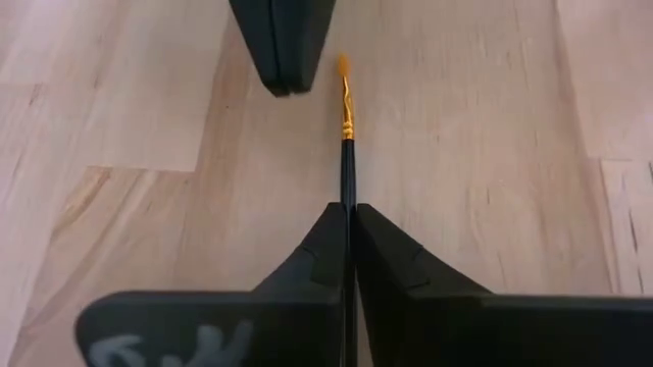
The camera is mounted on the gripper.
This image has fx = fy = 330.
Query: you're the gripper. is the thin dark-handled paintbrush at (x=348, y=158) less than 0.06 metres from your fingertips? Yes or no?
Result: yes
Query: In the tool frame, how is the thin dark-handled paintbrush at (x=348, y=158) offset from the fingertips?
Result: left: 0.002 metres; up: 0.025 metres; forward: 0.011 metres
